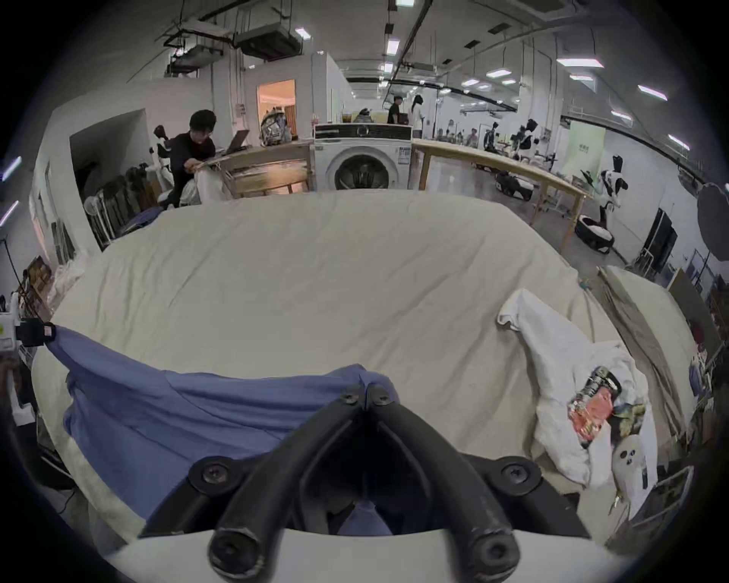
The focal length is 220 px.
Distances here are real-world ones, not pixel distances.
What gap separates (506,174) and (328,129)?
3.692 metres

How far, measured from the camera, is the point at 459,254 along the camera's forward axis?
0.466 meters

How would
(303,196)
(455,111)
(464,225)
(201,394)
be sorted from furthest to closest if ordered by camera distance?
(455,111), (303,196), (464,225), (201,394)

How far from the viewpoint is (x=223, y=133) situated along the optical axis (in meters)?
3.811

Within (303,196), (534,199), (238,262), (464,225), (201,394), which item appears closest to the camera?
(201,394)

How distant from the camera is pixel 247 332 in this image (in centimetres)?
31.0

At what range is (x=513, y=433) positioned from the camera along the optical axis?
192 mm

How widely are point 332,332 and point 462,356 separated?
19.4 centimetres

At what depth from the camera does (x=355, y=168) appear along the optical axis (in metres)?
1.247

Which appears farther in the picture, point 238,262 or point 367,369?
point 238,262

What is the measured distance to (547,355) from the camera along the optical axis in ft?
0.778

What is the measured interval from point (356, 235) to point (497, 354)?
39.9 centimetres

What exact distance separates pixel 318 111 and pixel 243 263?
6325 millimetres

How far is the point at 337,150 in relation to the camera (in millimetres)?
1133

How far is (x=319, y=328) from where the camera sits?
1.053 ft

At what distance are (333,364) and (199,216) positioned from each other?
0.853 m

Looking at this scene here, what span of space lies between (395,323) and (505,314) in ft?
0.609

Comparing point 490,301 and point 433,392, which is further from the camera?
point 490,301

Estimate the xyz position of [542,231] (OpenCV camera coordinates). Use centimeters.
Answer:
(238.4, -80.8, 217.7)

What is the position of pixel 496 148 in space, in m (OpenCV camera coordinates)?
(3.762, -4.077, 4.532)

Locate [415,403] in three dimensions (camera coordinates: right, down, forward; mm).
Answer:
(63, 138, 239)

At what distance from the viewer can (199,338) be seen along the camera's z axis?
0.964 feet

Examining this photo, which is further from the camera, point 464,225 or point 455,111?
point 455,111
